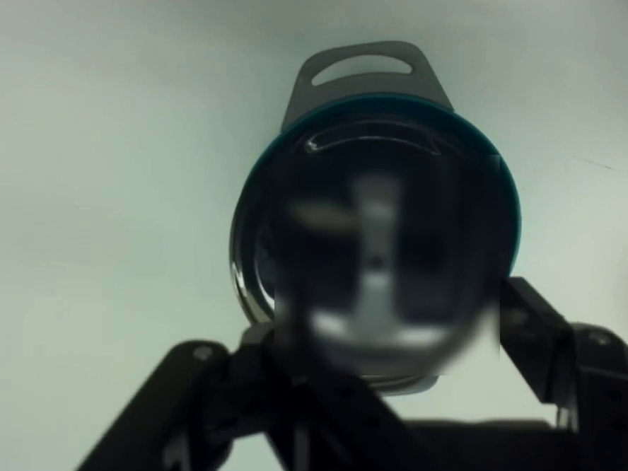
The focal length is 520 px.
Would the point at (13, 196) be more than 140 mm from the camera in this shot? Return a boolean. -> true
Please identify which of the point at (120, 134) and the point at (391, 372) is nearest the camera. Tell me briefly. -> Going with the point at (391, 372).
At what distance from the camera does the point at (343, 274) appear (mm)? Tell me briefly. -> Roughly 191 mm.
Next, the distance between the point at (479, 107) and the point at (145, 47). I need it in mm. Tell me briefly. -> About 179 mm apart.
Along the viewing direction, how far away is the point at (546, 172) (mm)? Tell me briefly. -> I'd estimate 289 mm.
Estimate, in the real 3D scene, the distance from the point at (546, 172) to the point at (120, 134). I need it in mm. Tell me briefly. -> Just about 236 mm.
